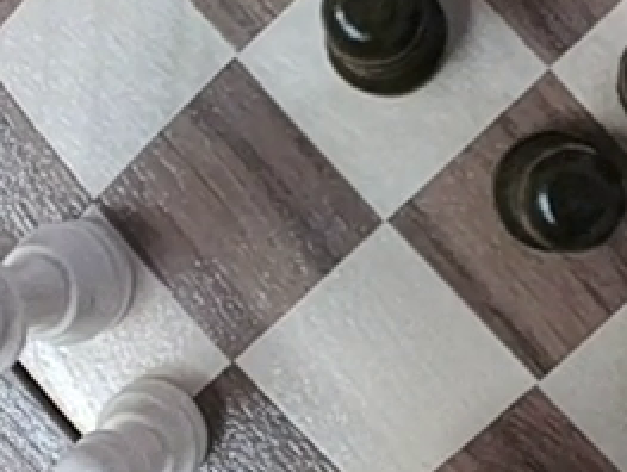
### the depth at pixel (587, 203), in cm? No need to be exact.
8 cm

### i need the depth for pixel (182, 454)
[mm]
111 mm

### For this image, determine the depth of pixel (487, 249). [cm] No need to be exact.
11 cm

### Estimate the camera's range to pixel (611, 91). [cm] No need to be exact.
10 cm

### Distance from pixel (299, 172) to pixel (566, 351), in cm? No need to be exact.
4 cm

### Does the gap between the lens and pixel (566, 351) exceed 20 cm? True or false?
False

